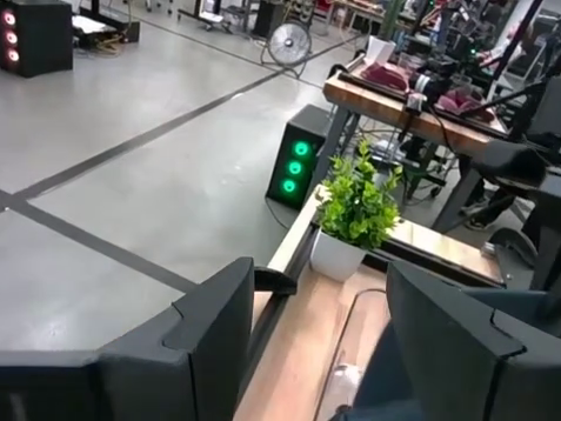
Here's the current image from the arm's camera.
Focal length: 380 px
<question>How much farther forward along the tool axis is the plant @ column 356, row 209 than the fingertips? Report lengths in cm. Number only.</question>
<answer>34.4</answer>
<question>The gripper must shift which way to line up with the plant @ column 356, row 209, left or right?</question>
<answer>right</answer>
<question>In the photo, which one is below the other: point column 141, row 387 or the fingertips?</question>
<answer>point column 141, row 387</answer>
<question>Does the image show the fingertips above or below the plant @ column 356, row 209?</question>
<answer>below</answer>
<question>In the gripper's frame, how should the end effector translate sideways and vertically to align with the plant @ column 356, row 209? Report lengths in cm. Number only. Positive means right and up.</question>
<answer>(6.5, -10.0)</answer>
